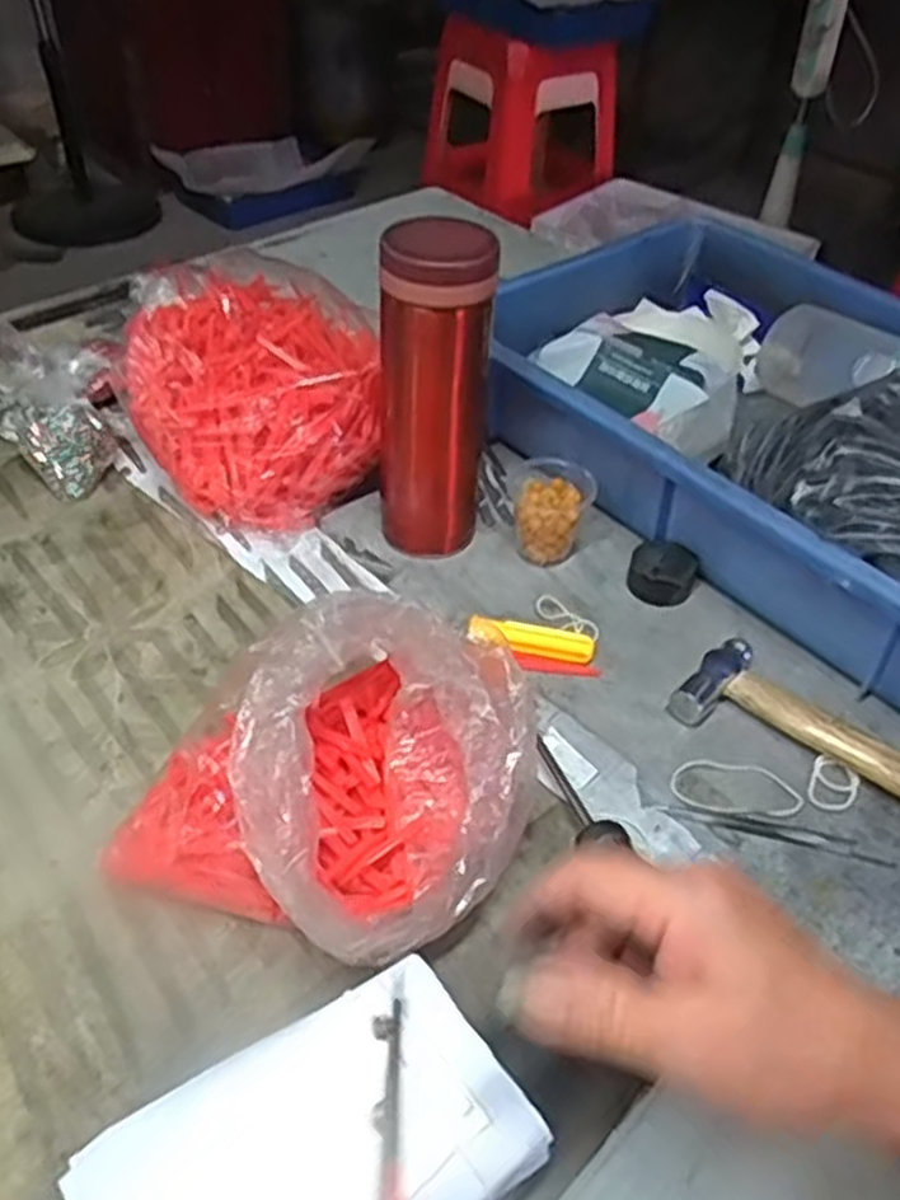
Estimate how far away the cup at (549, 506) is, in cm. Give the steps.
Opposite edges: (548, 457), (548, 566)
True span ≈ 6.7 cm
Span in the image = 566 - 457 = 109 px
Focal length ≈ 950 px
Depth = focal length × true span / span in the image = 950 × 6.7 / 109 = 58.4 cm
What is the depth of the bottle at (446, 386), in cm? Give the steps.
Opposite edges: (438, 216), (438, 557)
True span ≈ 19.4 cm
Span in the image = 557 - 216 = 341 px
Depth = focal length × true span / span in the image = 950 × 19.4 / 341 = 54.0 cm
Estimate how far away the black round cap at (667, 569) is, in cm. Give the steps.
Opposite edges: (627, 573), (699, 573)
True span ≈ 4.3 cm
Span in the image = 699 - 627 = 72 px
Depth = focal length × true span / span in the image = 950 × 4.3 / 72 = 56.7 cm
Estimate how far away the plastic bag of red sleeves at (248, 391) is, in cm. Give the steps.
Opposite edges: (248, 250), (248, 530)
True span ≈ 18.2 cm
Span in the image = 530 - 250 = 280 px
Depth = focal length × true span / span in the image = 950 × 18.2 / 280 = 61.8 cm
